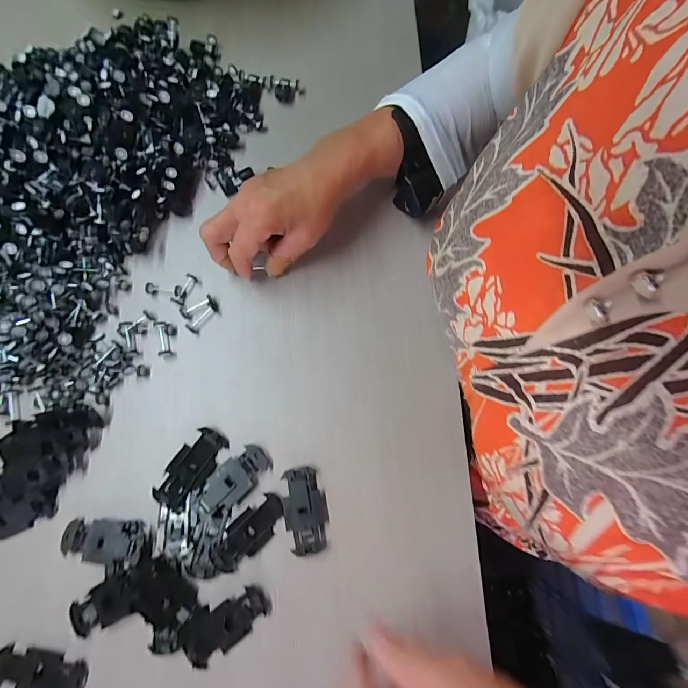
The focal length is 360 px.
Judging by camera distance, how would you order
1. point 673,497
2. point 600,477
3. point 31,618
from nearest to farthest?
point 673,497 → point 600,477 → point 31,618

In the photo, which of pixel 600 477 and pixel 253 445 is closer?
pixel 600 477

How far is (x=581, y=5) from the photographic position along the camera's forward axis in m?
0.20

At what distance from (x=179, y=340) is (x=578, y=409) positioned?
310 millimetres

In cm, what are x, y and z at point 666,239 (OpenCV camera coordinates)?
(12.9, -4.2, 14.2)

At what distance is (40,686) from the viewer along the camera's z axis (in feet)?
0.87

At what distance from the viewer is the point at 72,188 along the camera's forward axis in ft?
1.05

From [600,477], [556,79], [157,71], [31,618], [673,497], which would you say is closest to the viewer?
[673,497]

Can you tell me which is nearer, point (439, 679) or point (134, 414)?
point (439, 679)

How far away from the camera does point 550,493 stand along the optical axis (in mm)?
201

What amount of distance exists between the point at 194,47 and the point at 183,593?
0.53m

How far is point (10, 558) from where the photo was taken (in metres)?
0.29

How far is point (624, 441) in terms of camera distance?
164 mm

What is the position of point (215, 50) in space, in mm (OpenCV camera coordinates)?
(-149, -340, 421)

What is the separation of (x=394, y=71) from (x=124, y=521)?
1179mm

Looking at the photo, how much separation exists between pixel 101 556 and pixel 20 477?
0.296ft

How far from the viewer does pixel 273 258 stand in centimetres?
32.2

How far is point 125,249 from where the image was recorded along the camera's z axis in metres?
0.34

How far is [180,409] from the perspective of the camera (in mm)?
311

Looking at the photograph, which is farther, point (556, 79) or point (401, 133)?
point (401, 133)

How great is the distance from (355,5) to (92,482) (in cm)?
89.5

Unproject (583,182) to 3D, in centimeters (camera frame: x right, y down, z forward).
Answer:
(11.6, -7.8, 17.2)

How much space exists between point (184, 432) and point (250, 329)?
10.6 centimetres
